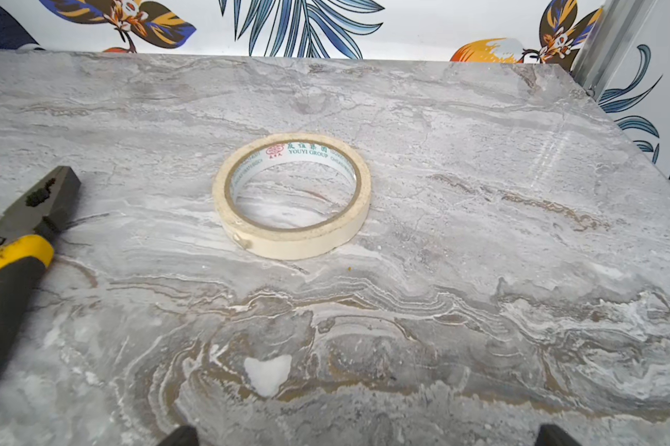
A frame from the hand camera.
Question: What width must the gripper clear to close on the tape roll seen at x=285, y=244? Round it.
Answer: 9 cm.

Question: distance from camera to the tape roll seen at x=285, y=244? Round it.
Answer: 19 cm.

